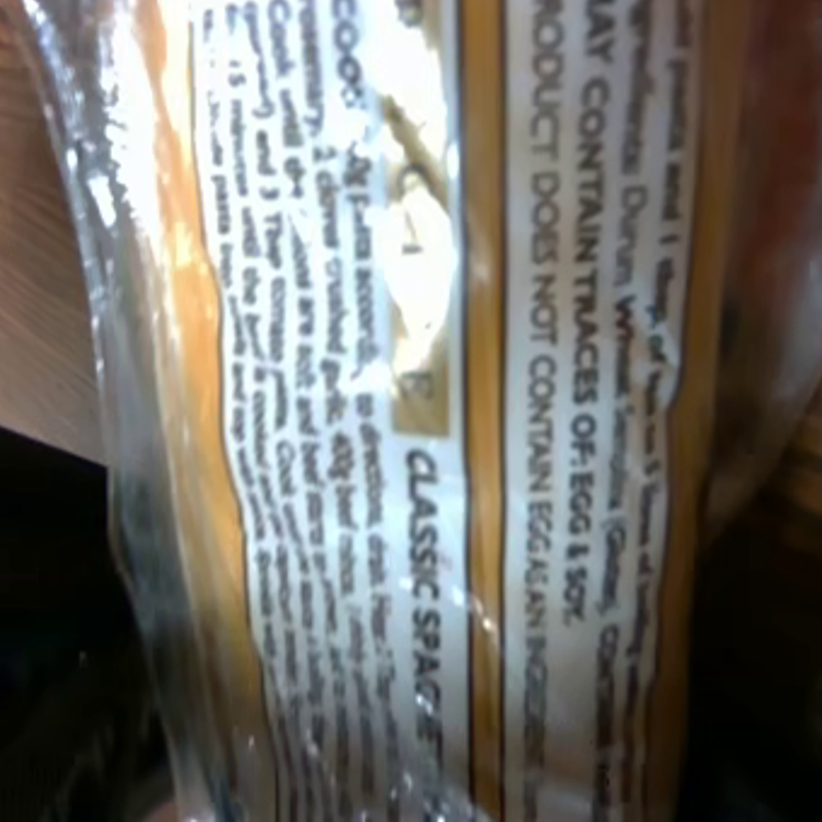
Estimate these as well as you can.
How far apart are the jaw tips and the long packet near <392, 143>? roughly 6.6 centimetres
